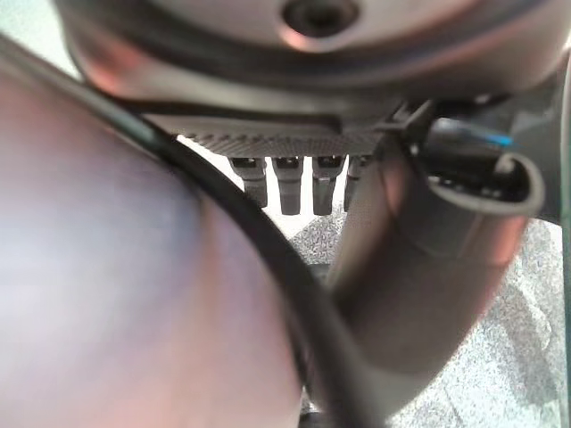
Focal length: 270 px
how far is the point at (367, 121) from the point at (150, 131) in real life about 2.2 in
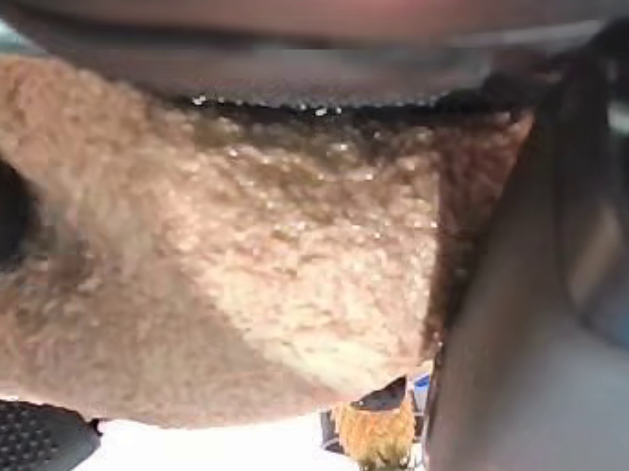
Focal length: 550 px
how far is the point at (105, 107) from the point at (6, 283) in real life about 1.7 in
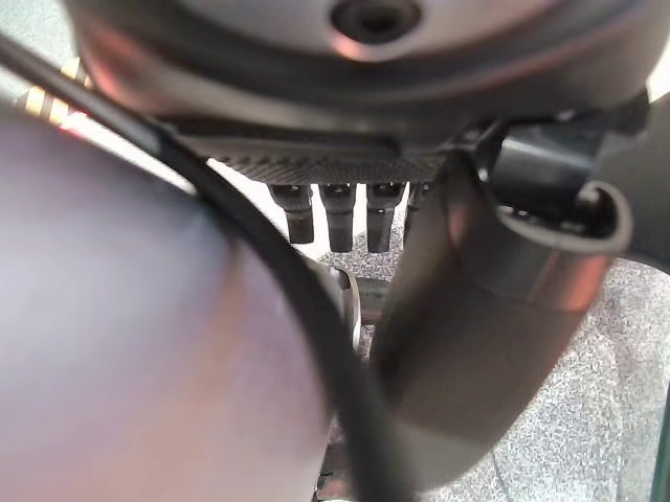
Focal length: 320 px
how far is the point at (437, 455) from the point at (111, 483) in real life about 2.9 in
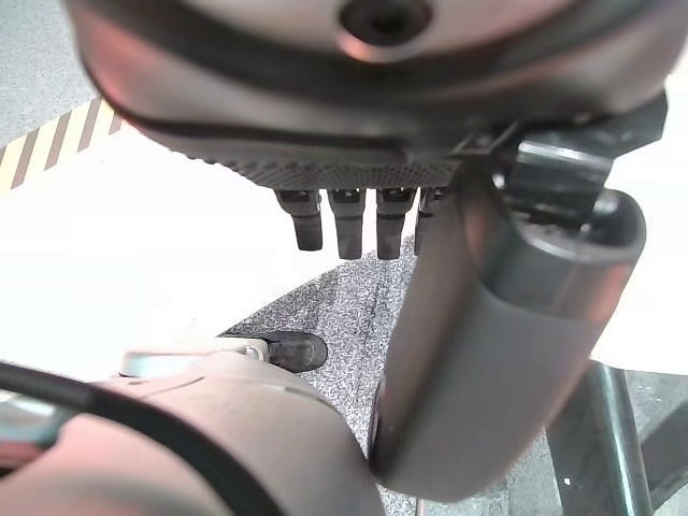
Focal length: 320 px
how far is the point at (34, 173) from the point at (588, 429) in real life about 36.8 in
